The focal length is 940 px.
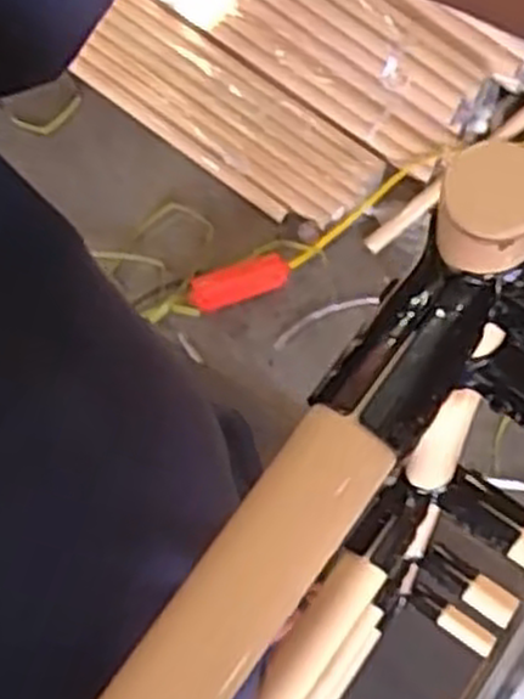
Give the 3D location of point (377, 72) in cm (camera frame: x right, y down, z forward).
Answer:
(20.2, -47.7, 162.1)

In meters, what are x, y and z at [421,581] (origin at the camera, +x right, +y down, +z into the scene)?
(0.193, 0.279, 1.112)

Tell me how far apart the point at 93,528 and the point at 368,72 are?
4.699 feet

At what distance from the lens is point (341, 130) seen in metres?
1.668

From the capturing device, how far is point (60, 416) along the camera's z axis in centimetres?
30.8

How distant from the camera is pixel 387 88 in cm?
161.4

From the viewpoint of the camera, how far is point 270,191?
1.666 m

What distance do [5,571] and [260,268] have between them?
130.2 centimetres

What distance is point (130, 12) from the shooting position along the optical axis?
5.983ft

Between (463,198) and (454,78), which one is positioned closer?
(463,198)

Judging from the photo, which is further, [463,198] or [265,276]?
[265,276]

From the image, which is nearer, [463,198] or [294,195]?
[463,198]

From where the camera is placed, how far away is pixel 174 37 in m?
1.802

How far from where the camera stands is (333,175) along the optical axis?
1635mm

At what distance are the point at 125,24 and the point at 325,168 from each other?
1.639 ft

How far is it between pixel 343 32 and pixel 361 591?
132.7cm

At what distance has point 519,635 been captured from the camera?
28.1cm

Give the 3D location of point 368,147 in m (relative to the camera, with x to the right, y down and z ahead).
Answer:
(0.190, -0.353, 1.643)

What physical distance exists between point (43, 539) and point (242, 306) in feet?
4.281

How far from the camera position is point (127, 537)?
352 mm

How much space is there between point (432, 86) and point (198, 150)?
0.443m
